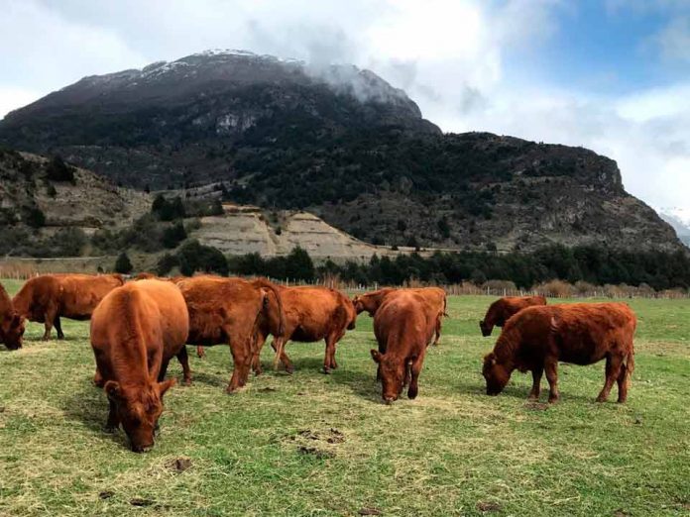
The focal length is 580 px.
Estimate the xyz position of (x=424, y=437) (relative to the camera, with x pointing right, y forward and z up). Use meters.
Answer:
(1.08, 7.77, -2.41)

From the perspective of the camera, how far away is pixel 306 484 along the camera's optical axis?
6.05 metres

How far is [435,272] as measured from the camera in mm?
74562

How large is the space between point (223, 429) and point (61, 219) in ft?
243

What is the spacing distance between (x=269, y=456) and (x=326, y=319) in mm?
6107

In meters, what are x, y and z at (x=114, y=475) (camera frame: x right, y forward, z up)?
(-2.39, 5.97, -2.26)

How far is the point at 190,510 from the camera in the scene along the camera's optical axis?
17.5ft

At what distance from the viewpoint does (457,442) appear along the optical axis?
7.63 m

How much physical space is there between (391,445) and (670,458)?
11.8 feet

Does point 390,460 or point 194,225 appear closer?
point 390,460

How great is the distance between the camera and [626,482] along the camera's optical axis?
651 cm

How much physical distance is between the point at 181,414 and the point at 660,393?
9.56 m

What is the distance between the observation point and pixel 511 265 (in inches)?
3123

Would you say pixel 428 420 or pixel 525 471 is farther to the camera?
pixel 428 420

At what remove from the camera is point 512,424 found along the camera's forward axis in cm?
873

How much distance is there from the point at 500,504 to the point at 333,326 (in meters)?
7.50

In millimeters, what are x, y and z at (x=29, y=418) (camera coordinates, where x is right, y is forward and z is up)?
(-4240, 7738, -2150)

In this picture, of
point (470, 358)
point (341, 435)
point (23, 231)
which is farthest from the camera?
point (23, 231)

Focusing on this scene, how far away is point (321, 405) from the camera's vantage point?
9320 millimetres

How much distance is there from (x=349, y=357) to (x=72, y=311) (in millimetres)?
7427

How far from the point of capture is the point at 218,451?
6.87 m

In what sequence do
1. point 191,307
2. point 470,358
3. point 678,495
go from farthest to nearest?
point 470,358, point 191,307, point 678,495
